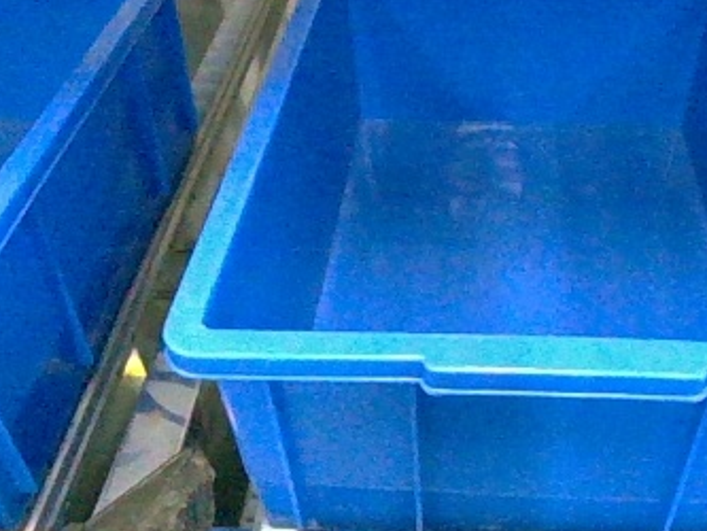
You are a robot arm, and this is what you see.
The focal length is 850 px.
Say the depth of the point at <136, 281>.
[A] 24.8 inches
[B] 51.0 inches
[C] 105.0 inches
A
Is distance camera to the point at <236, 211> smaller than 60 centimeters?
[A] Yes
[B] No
A
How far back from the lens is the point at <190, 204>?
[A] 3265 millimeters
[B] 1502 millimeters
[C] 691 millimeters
C
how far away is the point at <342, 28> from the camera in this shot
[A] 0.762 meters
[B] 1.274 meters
A
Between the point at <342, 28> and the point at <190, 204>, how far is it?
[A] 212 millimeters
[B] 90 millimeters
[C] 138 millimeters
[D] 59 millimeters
A
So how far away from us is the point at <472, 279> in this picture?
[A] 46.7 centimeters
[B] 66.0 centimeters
B
